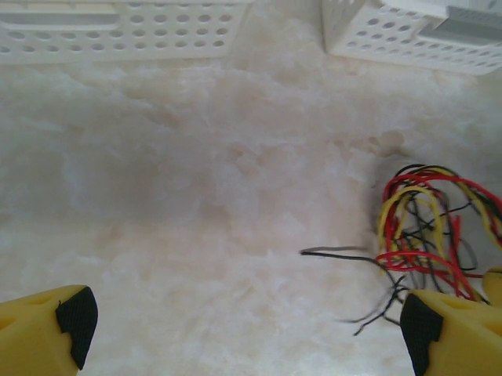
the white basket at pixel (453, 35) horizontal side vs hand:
right
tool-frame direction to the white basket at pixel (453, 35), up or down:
up
